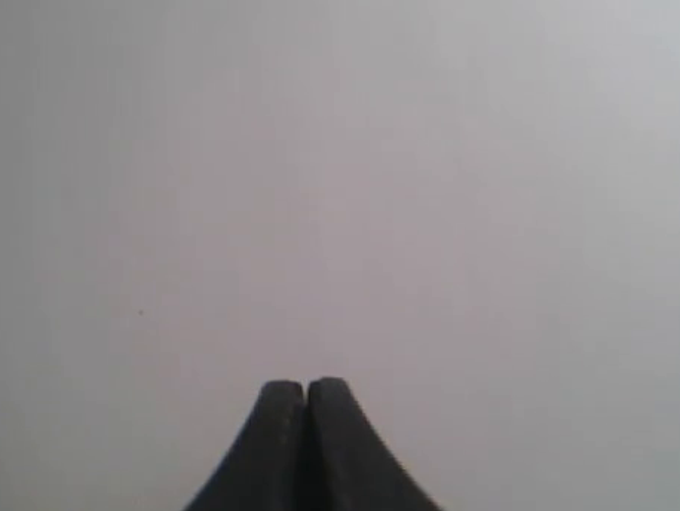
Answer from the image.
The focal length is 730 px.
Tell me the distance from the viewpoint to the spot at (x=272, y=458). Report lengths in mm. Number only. 91
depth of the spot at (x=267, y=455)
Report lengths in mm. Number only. 91
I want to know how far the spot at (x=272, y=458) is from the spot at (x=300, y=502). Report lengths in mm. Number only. 11
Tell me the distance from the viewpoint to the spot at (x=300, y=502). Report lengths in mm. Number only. 98
